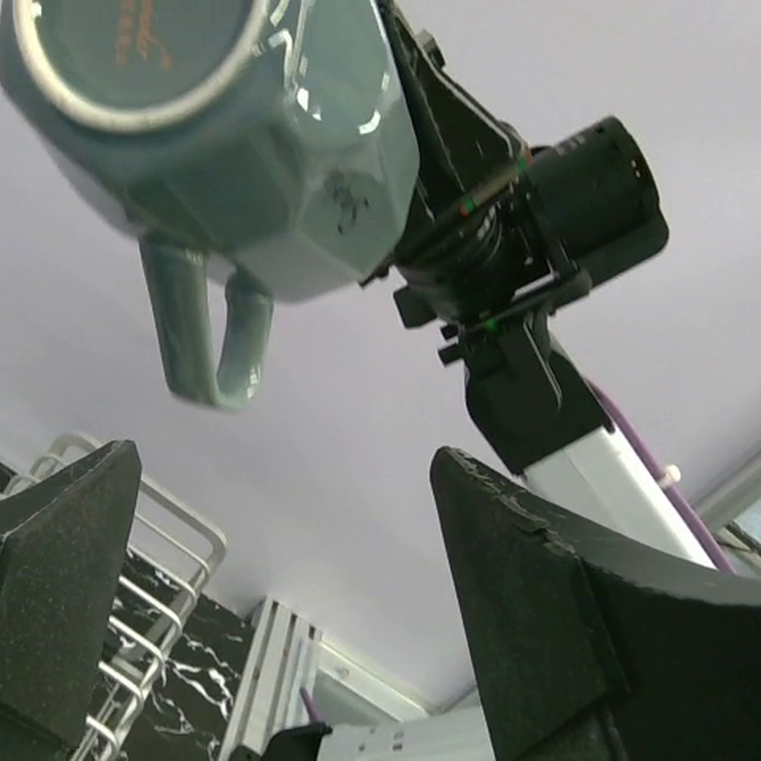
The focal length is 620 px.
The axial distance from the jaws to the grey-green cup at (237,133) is 0.019 m.
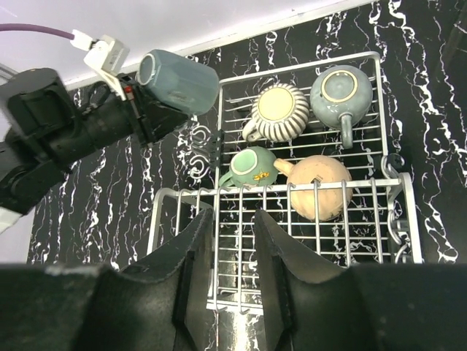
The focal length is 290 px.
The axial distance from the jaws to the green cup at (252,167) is 0.249 m.
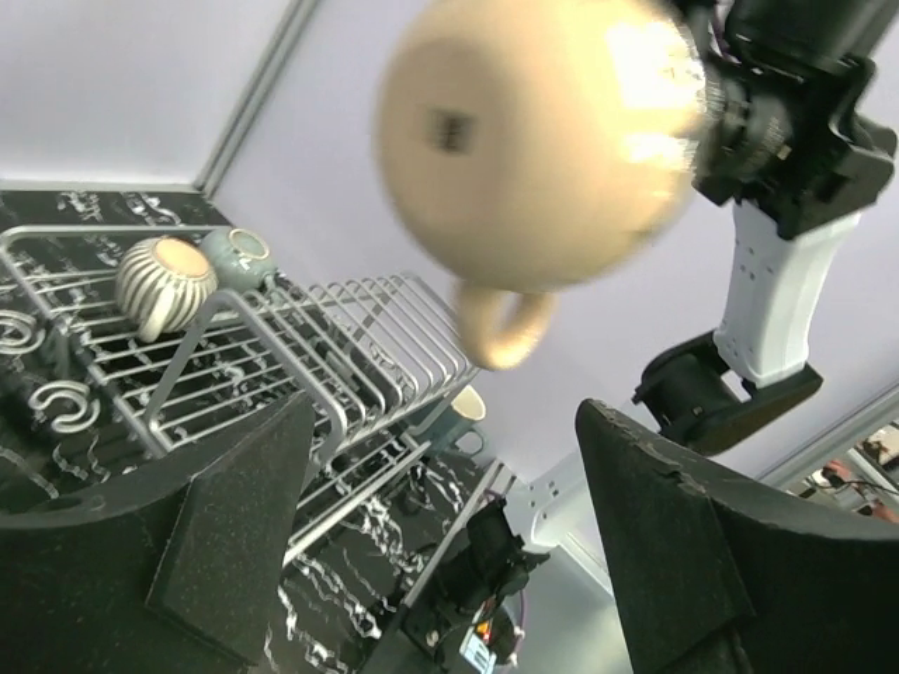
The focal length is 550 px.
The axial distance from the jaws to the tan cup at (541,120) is 0.049 m.
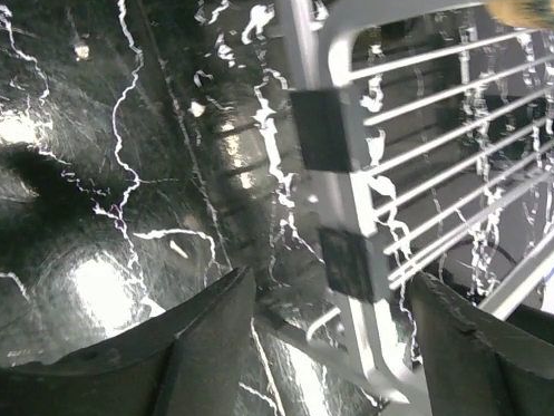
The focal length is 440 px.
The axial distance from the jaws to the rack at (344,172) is 0.033 m.
